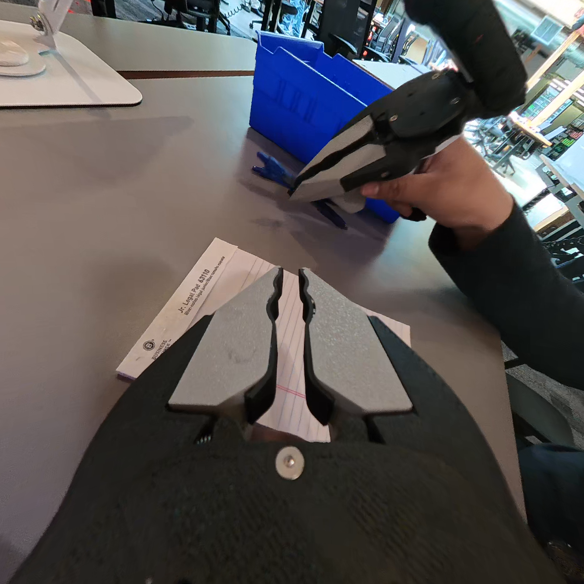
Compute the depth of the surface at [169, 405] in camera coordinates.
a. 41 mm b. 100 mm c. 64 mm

c.

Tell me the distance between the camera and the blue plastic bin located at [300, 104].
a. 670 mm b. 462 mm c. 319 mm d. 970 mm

c.

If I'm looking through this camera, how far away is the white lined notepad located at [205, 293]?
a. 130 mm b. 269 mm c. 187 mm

c.

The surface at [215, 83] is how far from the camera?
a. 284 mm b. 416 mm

b.

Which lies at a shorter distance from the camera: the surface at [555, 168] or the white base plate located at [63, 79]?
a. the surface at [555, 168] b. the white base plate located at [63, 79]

b.

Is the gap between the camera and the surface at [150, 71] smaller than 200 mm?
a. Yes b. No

b.

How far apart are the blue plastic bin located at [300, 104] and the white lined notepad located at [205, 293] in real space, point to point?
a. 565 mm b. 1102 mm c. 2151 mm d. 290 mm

d.

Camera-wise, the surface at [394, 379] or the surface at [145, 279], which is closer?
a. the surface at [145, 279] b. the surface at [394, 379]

b.

